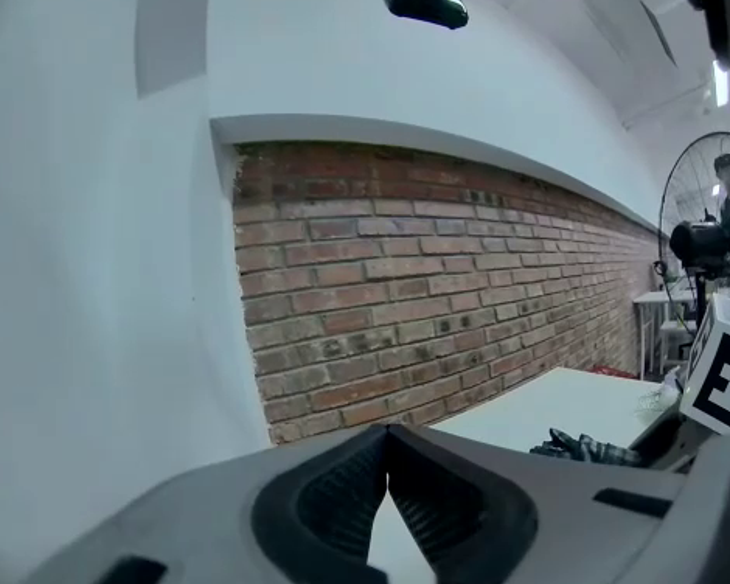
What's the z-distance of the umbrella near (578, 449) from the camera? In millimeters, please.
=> approximately 154 mm
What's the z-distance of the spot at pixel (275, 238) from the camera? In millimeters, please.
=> approximately 546 mm
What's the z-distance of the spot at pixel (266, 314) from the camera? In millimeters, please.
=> approximately 519 mm
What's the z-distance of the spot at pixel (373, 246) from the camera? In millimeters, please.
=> approximately 613 mm
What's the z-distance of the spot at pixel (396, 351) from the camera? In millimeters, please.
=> approximately 594 mm
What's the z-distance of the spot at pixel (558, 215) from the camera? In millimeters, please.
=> approximately 895 mm
